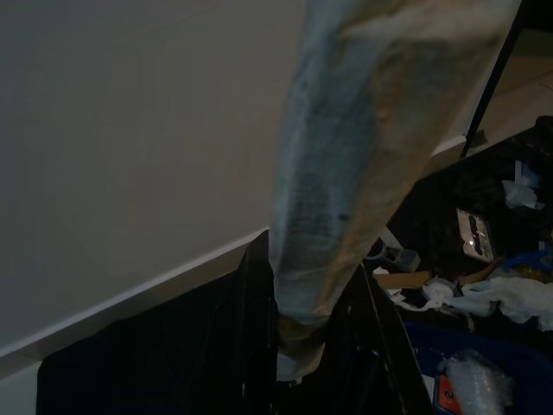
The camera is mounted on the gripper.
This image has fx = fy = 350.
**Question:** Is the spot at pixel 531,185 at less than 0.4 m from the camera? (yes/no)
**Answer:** no

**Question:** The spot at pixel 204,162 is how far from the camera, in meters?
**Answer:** I'd estimate 0.522 m.

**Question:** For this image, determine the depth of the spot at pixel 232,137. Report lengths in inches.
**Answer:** Somewhere near 20.1 in.

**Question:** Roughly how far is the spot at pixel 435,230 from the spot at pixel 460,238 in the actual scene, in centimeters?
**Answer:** roughly 5.2 cm

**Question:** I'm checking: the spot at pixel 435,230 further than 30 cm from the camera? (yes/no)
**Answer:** yes

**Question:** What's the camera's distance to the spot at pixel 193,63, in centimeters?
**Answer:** Around 40.3 cm.

